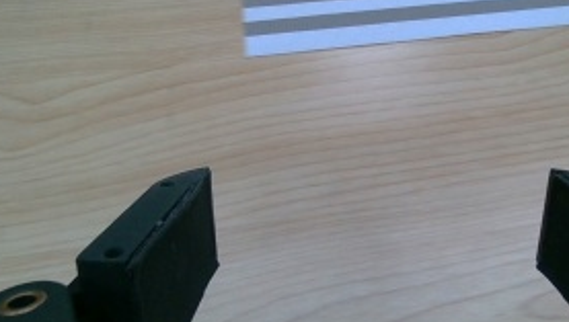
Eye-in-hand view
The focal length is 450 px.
Q: Need to know if the surface at column 352, row 275 is further from the camera than the surface at column 150, row 179. Write 1 for yes and 0 for no.
A: 0
Q: Estimate depth: the surface at column 190, row 29.
A: Roughly 22.3 centimetres.
Q: How far is the surface at column 81, row 238 from where the picture was taken?
A: Roughly 15.7 centimetres.
Q: Give the 3D distance separating the surface at column 150, row 179 and the surface at column 150, row 171.
A: Roughly 0.4 centimetres.
